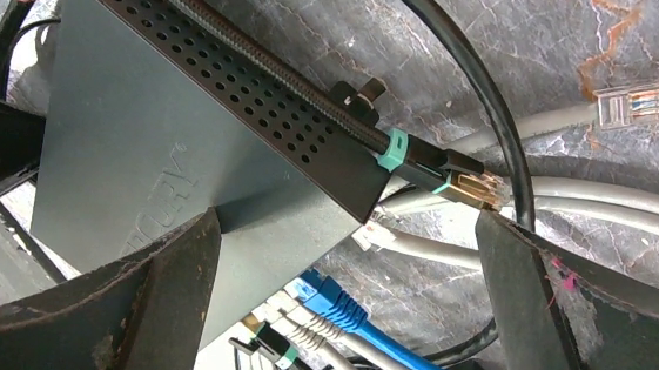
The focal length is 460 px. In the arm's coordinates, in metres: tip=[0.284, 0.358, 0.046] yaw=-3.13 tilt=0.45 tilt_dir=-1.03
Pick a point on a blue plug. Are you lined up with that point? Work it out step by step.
Blue plug: at (330, 305)
Where the gripper would land: (348, 222)
Offset right in the image ≈ -0.010 m
Offset up in the image ≈ -0.046 m
Image right, in the arm's axes = (cos(yaw), sin(yaw)) = (cos(-3.13), sin(-3.13)) = (-1.000, -0.012)
Image up, in the arm's axes = (-sin(yaw), cos(yaw)) = (0.012, -1.000)
Move = offset right × image right + offset up × image up = -0.010 × (-1.000, -0.012) + (-0.046) × (0.012, -1.000) = (0.009, 0.046) m
Target = tip + move = (0.284, 0.358) + (0.009, 0.046) = (0.293, 0.404) m
Distance to move = √(0.009² + 0.046²) = 0.047 m
Lined up (within 0.02 m)? 0.047 ≥ 0.02, so no
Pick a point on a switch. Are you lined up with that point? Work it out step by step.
Switch: at (182, 169)
Where the gripper would land: (348, 222)
Offset right in the image ≈ -0.053 m
Offset up in the image ≈ 0.017 m
Image right, in the arm's axes = (cos(yaw), sin(yaw)) = (cos(-3.13), sin(-3.13)) = (-1.000, -0.012)
Image up, in the arm's axes = (-sin(yaw), cos(yaw)) = (0.012, -1.000)
Move = offset right × image right + offset up × image up = -0.053 × (-1.000, -0.012) + 0.017 × (0.012, -1.000) = (0.053, -0.016) m
Target = tip + move = (0.284, 0.358) + (0.053, -0.016) = (0.337, 0.342) m
Distance to move = √(0.053² + (-0.016)²) = 0.055 m
Lined up (within 0.02 m)? 0.055 ≥ 0.02, so no
